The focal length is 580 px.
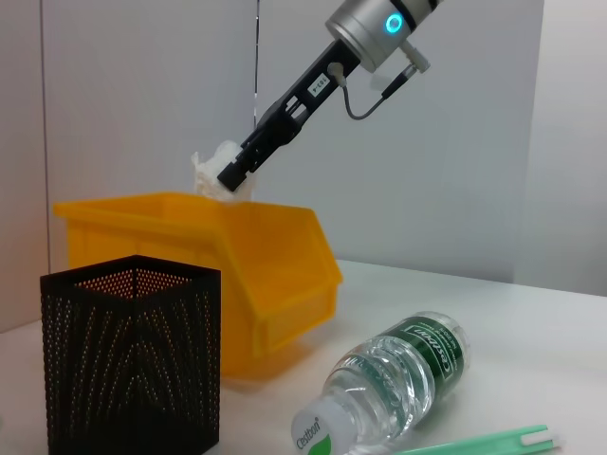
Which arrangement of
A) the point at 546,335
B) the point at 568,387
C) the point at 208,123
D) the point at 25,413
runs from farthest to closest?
the point at 208,123 → the point at 546,335 → the point at 568,387 → the point at 25,413

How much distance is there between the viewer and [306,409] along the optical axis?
31.9cm

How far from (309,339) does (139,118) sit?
323 millimetres

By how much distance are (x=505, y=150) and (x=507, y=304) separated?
0.215 meters

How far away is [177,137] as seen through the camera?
2.393 ft

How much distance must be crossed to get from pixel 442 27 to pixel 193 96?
343mm

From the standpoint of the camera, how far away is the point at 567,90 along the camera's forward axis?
2.192 metres

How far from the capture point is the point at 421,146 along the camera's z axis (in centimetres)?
80.5

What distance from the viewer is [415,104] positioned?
0.800 meters

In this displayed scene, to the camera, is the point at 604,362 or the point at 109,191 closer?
the point at 604,362

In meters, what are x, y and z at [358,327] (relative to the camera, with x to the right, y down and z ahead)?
(0.062, 0.098, 0.580)

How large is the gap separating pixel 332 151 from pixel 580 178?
170.4 centimetres

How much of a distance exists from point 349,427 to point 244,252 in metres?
0.272

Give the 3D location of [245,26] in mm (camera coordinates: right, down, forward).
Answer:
(-75, -296, 843)

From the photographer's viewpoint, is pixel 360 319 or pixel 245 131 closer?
pixel 360 319

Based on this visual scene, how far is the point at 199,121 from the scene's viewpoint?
0.769 meters

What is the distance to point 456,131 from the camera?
2.577ft

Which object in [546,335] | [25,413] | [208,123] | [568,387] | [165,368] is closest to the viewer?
[165,368]

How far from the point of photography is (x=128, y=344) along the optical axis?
28.9cm

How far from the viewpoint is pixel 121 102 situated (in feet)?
2.072

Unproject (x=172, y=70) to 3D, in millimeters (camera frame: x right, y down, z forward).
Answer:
(-151, -193, 704)

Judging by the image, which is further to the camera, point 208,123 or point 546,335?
point 208,123

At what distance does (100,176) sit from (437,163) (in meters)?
0.444
